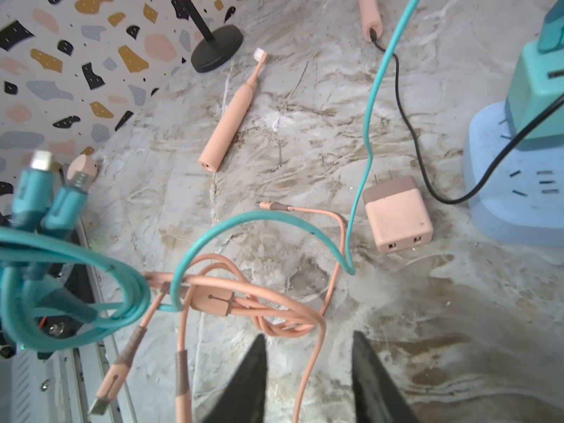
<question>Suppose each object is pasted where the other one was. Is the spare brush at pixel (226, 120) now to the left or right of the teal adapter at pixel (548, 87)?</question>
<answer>Right.</answer>
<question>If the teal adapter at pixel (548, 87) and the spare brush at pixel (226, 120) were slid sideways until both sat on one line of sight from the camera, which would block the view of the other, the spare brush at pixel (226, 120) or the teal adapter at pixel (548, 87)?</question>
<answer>The teal adapter.</answer>
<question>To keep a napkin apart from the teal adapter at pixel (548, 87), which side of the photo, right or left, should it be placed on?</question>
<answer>Left.</answer>
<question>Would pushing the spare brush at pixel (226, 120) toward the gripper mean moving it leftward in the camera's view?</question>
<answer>No.</answer>
